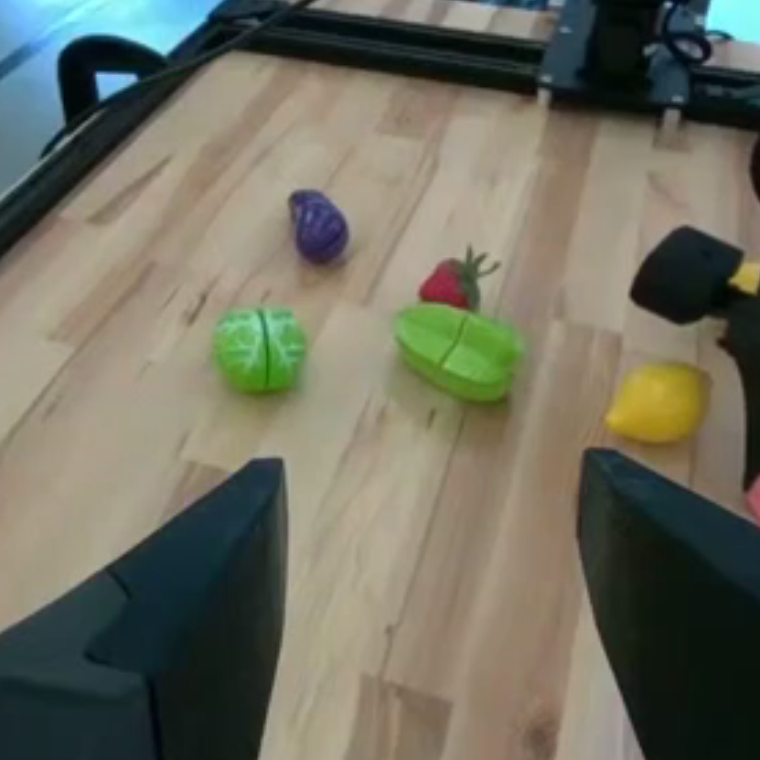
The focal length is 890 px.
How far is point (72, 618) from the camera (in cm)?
6.5
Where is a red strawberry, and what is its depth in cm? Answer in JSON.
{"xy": [451, 286], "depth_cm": 54.1}
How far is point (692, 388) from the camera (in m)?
0.460
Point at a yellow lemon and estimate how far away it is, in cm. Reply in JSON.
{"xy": [662, 393], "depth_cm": 45.5}
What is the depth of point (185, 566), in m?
0.075
